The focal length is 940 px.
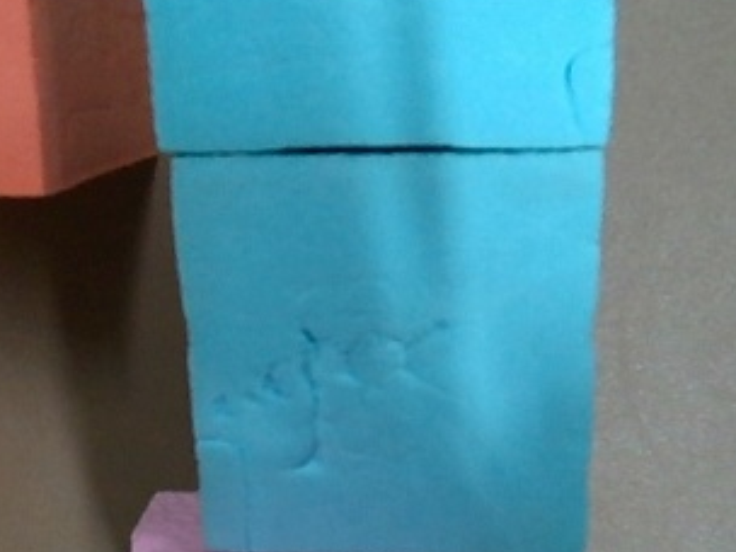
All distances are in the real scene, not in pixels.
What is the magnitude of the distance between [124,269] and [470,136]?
101 millimetres

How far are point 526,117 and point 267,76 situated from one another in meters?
0.032

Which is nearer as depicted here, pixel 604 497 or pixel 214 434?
pixel 214 434

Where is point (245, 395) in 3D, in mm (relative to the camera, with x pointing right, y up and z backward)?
(-16, -16, -124)

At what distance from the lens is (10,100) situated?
12.8cm

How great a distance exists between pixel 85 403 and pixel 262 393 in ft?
0.294

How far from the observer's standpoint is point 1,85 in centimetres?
12.8

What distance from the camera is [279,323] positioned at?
121mm

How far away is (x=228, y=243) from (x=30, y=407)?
0.342ft

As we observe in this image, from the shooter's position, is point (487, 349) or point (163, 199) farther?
point (163, 199)

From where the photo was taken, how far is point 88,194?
0.189 metres

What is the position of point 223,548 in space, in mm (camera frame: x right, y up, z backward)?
(-21, -39, -131)

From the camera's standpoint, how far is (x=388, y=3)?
112 mm

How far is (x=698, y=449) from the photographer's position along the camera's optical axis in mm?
190

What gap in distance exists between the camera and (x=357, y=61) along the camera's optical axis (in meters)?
0.113

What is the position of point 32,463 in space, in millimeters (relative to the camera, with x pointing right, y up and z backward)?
(-74, -41, -203)

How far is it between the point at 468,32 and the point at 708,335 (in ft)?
0.327

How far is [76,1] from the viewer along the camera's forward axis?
140 millimetres

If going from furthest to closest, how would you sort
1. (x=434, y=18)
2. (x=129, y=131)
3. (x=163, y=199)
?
(x=163, y=199)
(x=129, y=131)
(x=434, y=18)

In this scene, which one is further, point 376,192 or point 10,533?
point 10,533

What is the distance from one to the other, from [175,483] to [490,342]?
10.7 centimetres

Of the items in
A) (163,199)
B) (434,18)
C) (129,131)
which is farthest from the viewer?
(163,199)

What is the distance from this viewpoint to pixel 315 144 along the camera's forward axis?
0.115 m
